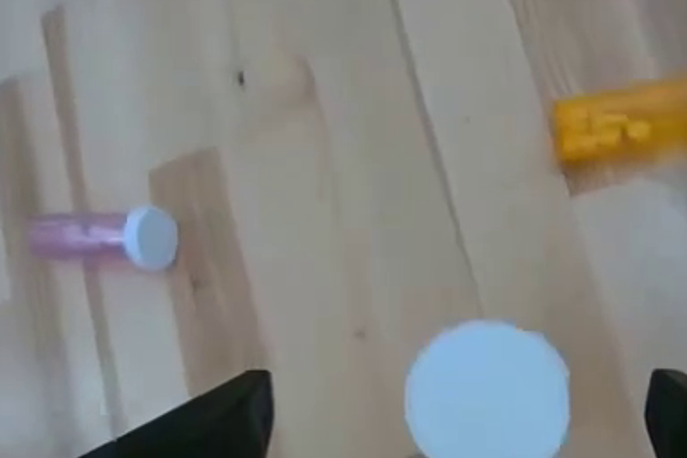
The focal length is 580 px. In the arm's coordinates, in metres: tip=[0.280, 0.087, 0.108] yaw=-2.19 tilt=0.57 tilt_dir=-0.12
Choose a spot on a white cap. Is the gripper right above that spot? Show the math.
White cap: at (485, 385)
Where the gripper would land: (499, 390)
Offset right in the image ≈ -0.003 m
Offset up in the image ≈ 0.001 m
Image right, in the arm's axes = (cos(yaw), sin(yaw)) = (cos(-2.19), sin(-2.19)) = (-0.580, -0.814)
Image up, in the arm's axes = (-sin(yaw), cos(yaw)) = (0.814, -0.580)
Move = offset right × image right + offset up × image up = -0.003 × (-0.580, -0.814) + 0.001 × (0.814, -0.580) = (0.003, 0.002) m
New position = tip + move = (0.280, 0.087) + (0.003, 0.002) = (0.283, 0.089) m
Length of the move = √(0.003² + 0.002²) = 0.004 m
Lined up (within 0.02 m)? 0.004 < 0.02, so yes
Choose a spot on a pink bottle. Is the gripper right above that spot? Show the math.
Pink bottle: at (133, 237)
Where the gripper would land: (499, 390)
Offset right in the image ≈ -0.153 m
Offset up in the image ≈ 0.059 m
Image right, in the arm's axes = (cos(yaw), sin(yaw)) = (cos(-2.19), sin(-2.19)) = (-0.580, -0.814)
Image up, in the arm's axes = (-sin(yaw), cos(yaw)) = (0.814, -0.580)
Move = offset right × image right + offset up × image up = -0.153 × (-0.580, -0.814) + 0.059 × (0.814, -0.580) = (0.137, 0.090) m
New position = tip + move = (0.280, 0.087) + (0.137, 0.090) = (0.417, 0.177) m
Length of the move = √(0.137² + 0.090²) = 0.164 m
Lined up (within 0.02 m)? 0.164 ≥ 0.02, so no
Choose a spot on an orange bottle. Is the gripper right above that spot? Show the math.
Orange bottle: at (680, 113)
Where the gripper would land: (499, 390)
Offset right in the image ≈ 0.055 m
Offset up in the image ≈ 0.090 m
Image right, in the arm's axes = (cos(yaw), sin(yaw)) = (cos(-2.19), sin(-2.19)) = (-0.580, -0.814)
Image up, in the arm's axes = (-sin(yaw), cos(yaw)) = (0.814, -0.580)
Move = offset right × image right + offset up × image up = 0.055 × (-0.580, -0.814) + 0.090 × (0.814, -0.580) = (0.041, -0.097) m
New position = tip + move = (0.280, 0.087) + (0.041, -0.097) = (0.321, -0.010) m
Length of the move = √(0.041² + (-0.097)²) = 0.105 m
Lined up (within 0.02 m)? 0.105 ≥ 0.02, so no
